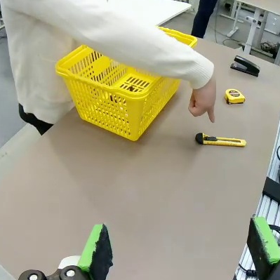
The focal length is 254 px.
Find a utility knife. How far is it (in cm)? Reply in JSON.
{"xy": [221, 141], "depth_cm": 69.0}
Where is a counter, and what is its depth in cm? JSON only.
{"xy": [122, 187], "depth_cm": 57.9}
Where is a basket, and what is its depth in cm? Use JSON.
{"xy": [115, 94], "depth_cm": 51.1}
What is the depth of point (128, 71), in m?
0.849
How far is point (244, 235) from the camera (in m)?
0.525
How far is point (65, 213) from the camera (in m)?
0.518
